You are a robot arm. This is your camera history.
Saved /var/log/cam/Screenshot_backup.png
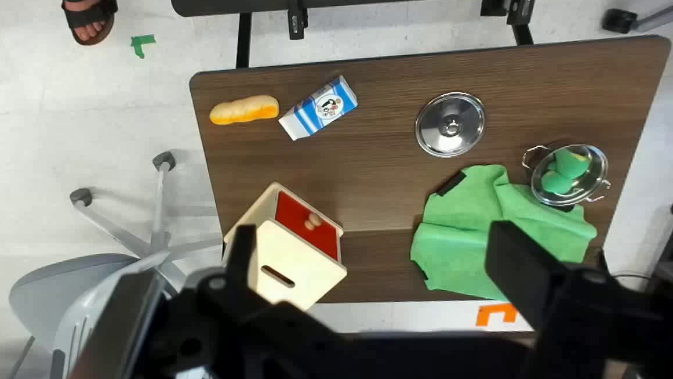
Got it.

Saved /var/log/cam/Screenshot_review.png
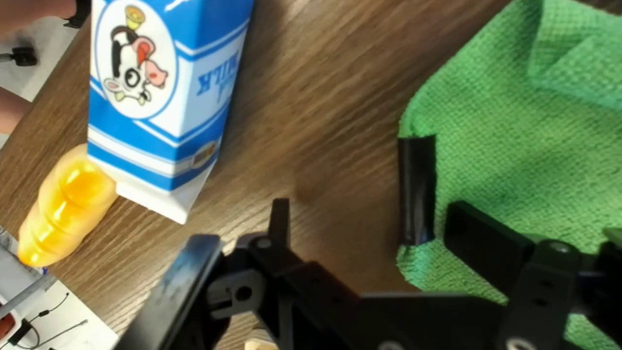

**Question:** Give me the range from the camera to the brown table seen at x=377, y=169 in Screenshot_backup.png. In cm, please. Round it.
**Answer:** 65

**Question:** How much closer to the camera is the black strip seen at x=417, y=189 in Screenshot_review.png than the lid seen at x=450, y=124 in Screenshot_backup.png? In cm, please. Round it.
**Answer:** 46

